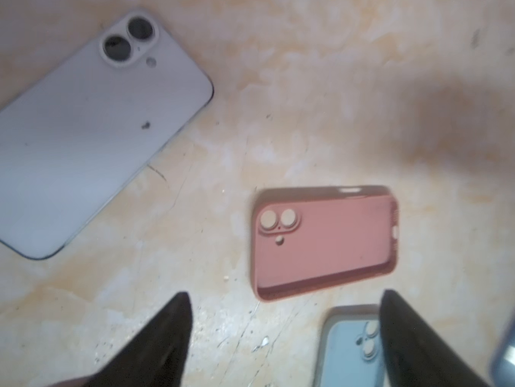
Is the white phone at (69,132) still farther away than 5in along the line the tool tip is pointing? no
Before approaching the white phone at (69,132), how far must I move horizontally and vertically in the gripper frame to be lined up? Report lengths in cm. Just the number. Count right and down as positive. [-12.6, -3.3]
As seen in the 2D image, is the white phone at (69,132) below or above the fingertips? above
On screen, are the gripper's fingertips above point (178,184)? no
